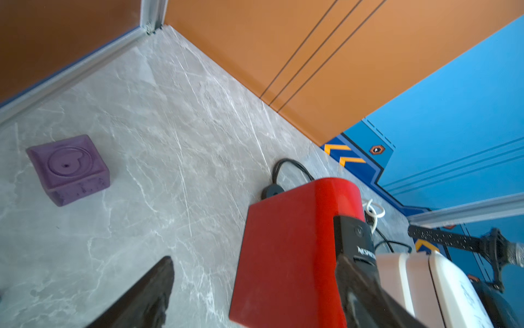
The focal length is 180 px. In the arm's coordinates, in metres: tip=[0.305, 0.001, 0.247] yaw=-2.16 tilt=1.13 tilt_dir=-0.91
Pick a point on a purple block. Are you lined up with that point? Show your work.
Purple block: pixel (67, 168)
Where the gripper would land if lowered vertically: (164, 277)
Offset right in the image ~ -0.140 m
Offset up in the image ~ 0.098 m
Image right, in the arm's axes = (cos(yaw), sin(yaw)) = (cos(-2.16), sin(-2.16)) = (-0.556, -0.831)
Image up, in the arm's axes = (-sin(yaw), cos(yaw)) = (0.831, -0.556)
Move = offset right * image right + offset up * image up = -0.140 * (-0.556, -0.831) + 0.098 * (0.831, -0.556) = (0.159, 0.062) m
Goal = tip + move = (0.305, 0.001) + (0.159, 0.062) = (0.464, 0.063) m
Distance to move = sqrt(0.159**2 + 0.062**2) = 0.171 m
Lined up (within 0.02 m)? 0.171 >= 0.02, so no
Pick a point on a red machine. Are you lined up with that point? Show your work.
Red machine: pixel (283, 241)
Where the gripper would land if lowered vertically: (164, 277)
Offset right in the image ~ 0.129 m
Offset up in the image ~ 0.042 m
Image right, in the arm's axes = (cos(yaw), sin(yaw)) = (cos(-2.16), sin(-2.16)) = (-0.556, -0.831)
Image up, in the arm's axes = (-sin(yaw), cos(yaw)) = (0.831, -0.556)
Move = offset right * image right + offset up * image up = 0.129 * (-0.556, -0.831) + 0.042 * (0.831, -0.556) = (-0.037, -0.131) m
Goal = tip + move = (0.305, 0.001) + (-0.037, -0.131) = (0.268, -0.130) m
Distance to move = sqrt((-0.037)**2 + (-0.131)**2) = 0.136 m
Lined up (within 0.02 m)? 0.136 >= 0.02, so no
